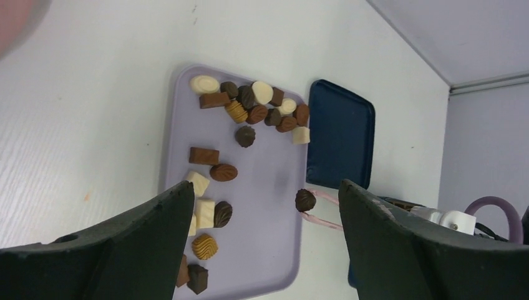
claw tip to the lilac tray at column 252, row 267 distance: 28 cm.
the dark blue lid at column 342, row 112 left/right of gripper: Right.
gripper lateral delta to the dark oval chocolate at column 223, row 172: Left by 6 cm.
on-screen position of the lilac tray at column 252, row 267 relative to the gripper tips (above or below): Below.
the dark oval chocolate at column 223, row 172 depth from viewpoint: 35 cm.
